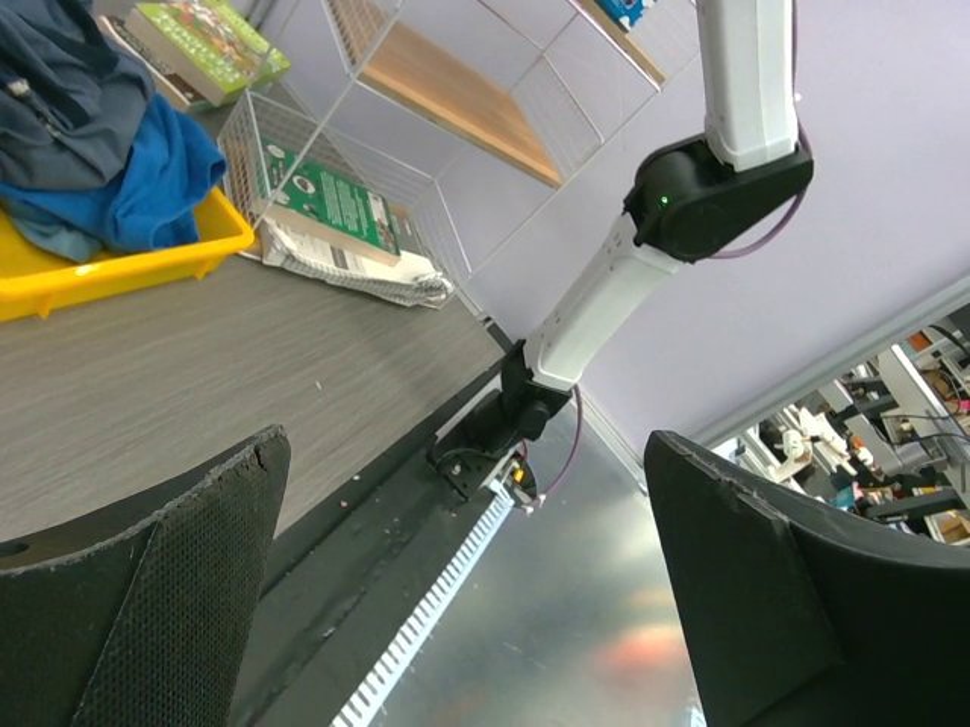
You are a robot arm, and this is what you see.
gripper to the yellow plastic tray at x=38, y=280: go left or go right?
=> left
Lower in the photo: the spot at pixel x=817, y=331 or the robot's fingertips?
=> the robot's fingertips
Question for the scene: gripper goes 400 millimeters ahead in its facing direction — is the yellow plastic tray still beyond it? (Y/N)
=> N
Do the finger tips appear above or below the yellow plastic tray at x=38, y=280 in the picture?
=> below
